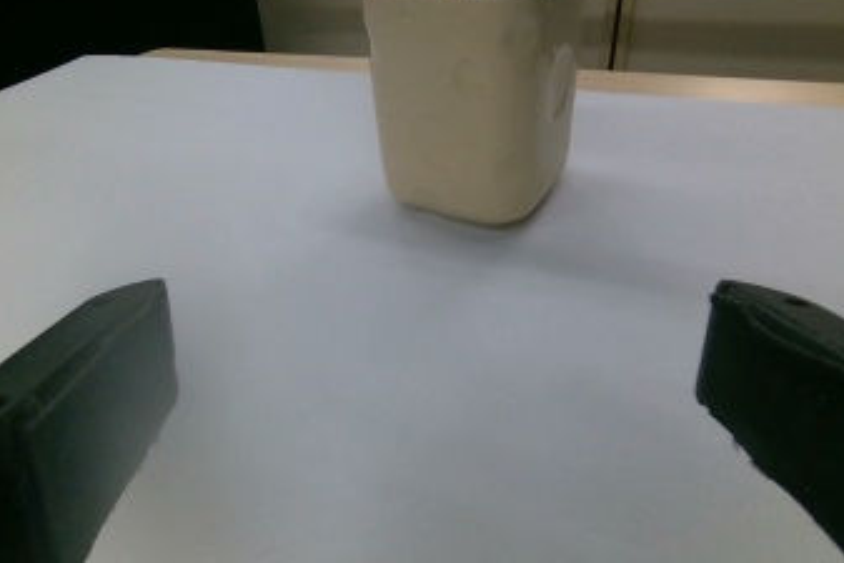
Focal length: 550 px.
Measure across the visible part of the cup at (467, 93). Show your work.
True span ≈ 9.5 cm
Endpoints: (374, 93), (574, 93)
Span in pixels = 574 - 374 = 200 px
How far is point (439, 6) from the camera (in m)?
0.211
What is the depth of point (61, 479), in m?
0.062
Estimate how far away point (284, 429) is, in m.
0.189
